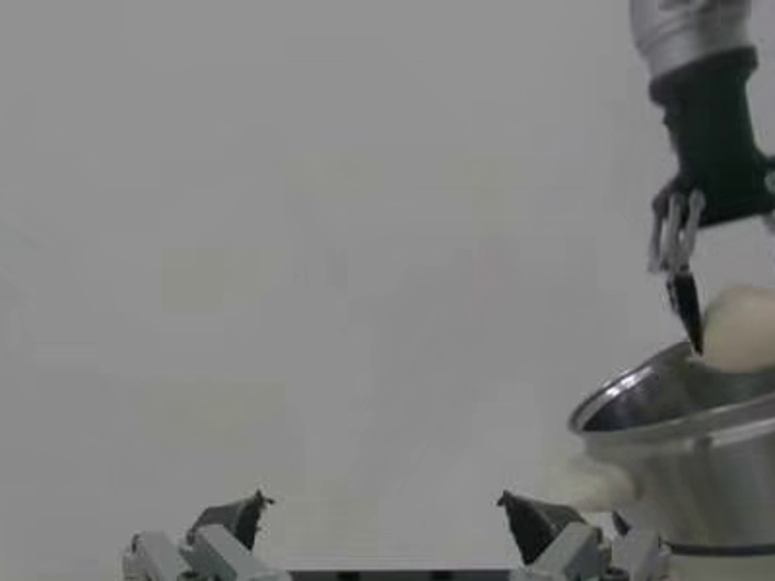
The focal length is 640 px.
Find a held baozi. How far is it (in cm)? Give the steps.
Position in the image: (754, 327)
Opposite edges: (754, 286), (754, 372)
Size in pixels = 372 - 286 = 86 px
Physical size ≈ 5.7 cm
Distance = focal length × physical size / size in pixels = 640 × 5.7 / 86 = 42.4 cm
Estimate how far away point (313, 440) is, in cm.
69.7
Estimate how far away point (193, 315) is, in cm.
69.3
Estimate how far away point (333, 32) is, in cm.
67.6
